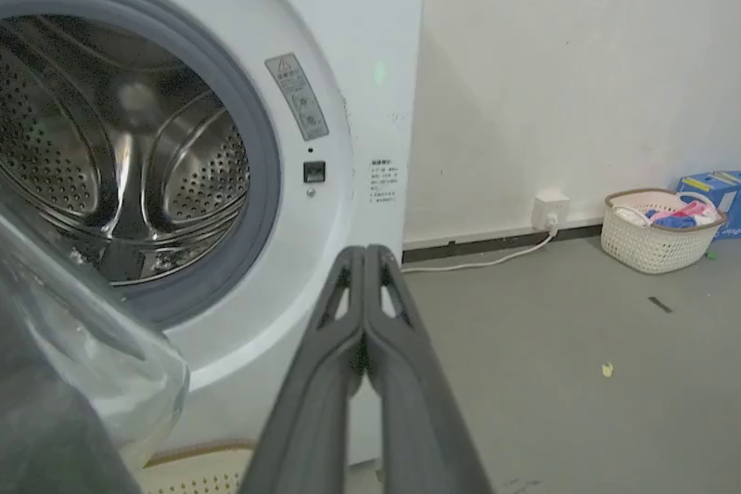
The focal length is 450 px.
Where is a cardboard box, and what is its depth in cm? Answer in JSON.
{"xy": [736, 189], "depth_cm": 129.2}
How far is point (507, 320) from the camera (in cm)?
102.0
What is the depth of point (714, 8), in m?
1.110
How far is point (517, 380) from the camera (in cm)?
86.4
